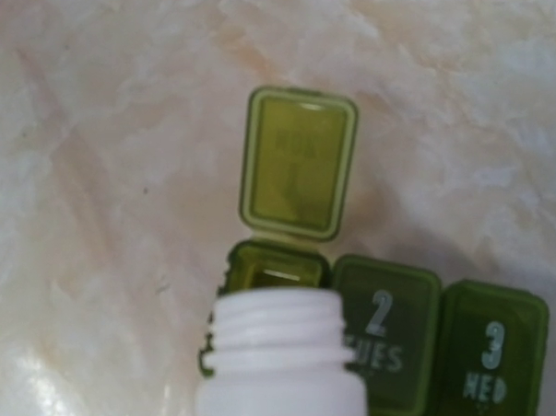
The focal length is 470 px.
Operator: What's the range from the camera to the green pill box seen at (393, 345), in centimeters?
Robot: approximately 10.8 centimeters
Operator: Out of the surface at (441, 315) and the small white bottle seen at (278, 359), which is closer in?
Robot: the small white bottle seen at (278, 359)
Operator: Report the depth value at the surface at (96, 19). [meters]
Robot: approximately 0.203 meters
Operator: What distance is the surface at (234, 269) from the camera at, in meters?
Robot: approximately 0.131 meters
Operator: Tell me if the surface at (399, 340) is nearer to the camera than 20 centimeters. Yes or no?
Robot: yes
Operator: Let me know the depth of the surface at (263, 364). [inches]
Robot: approximately 3.1 inches
